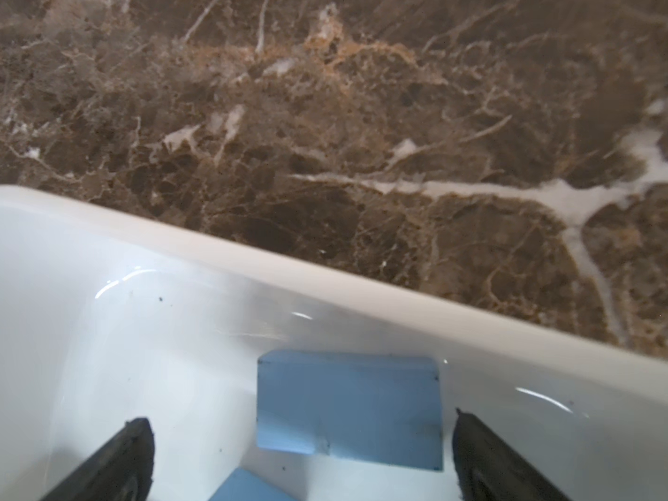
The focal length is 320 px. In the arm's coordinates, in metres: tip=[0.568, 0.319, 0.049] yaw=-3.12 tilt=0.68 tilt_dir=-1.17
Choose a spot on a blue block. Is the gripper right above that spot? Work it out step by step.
Blue block: pixel (349, 408)
Spot straight below the gripper: (312, 422)
Gap right in the picture ≈ 0.012 m
Gap up in the picture ≈ 0.006 m
Picture right, in the arm's axes = (cos(yaw), sin(yaw)) = (cos(-3.12), sin(-3.12)) = (-1.000, -0.022)
Picture up, in the arm's axes = (-sin(yaw), cos(yaw)) = (0.022, -1.000)
Move = gap right × picture right + gap up × picture up = 0.012 × (-1.000, -0.022) + 0.006 × (0.022, -1.000) = (-0.012, -0.006) m
Target = tip + move = (0.568, 0.319) + (-0.012, -0.006) = (0.556, 0.313) m
Length of the move = √((-0.012)² + (-0.006)²) = 0.013 m
Lined up (within 0.02 m)? 0.013 < 0.02, so yes
